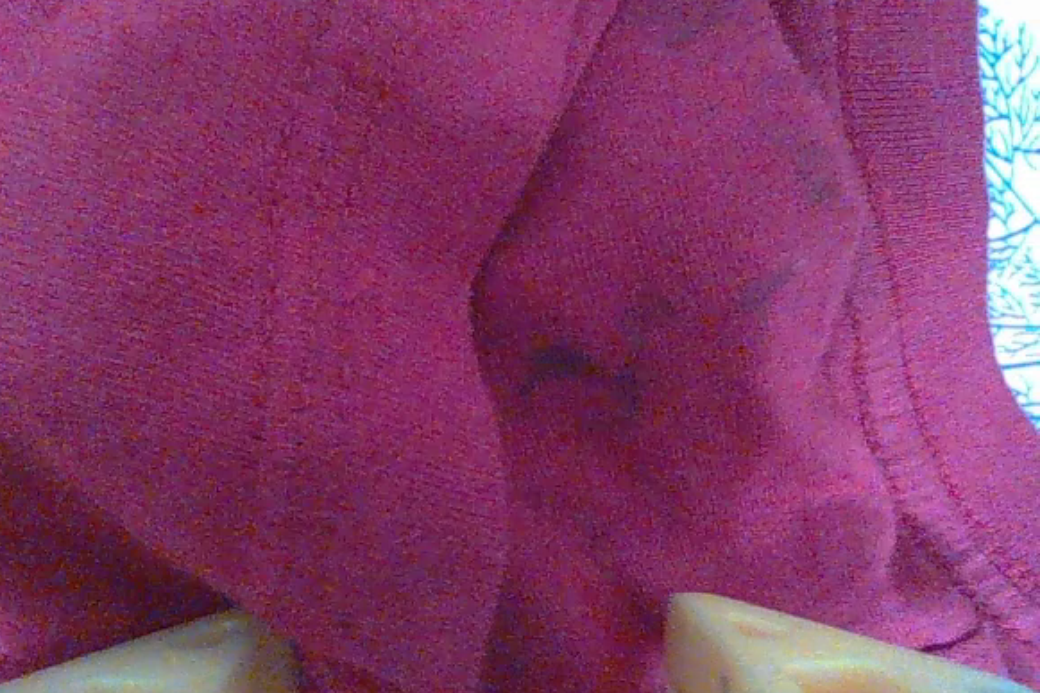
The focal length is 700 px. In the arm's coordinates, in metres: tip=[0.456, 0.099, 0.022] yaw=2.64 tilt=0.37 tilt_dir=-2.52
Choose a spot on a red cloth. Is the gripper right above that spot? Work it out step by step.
Red cloth: pixel (342, 256)
Going straight down, the gripper lands at: (481, 629)
Offset right in the picture ≈ -0.016 m
Offset up in the picture ≈ 0.048 m
Picture right, in the arm's axes = (cos(yaw), sin(yaw)) = (cos(2.64), sin(2.64)) = (-0.877, 0.481)
Picture up, in the arm's axes = (-sin(yaw), cos(yaw)) = (-0.481, -0.877)
Move = offset right × picture right + offset up × picture up = -0.016 × (-0.877, 0.481) + 0.048 × (-0.481, -0.877) = (-0.009, -0.050) m
Target = tip + move = (0.456, 0.099) + (-0.009, -0.050) = (0.447, 0.049) m
Distance to move = √((-0.009)² + (-0.050)²) = 0.051 m
Lined up (within 0.02 m)? 0.051 ≥ 0.02, so no
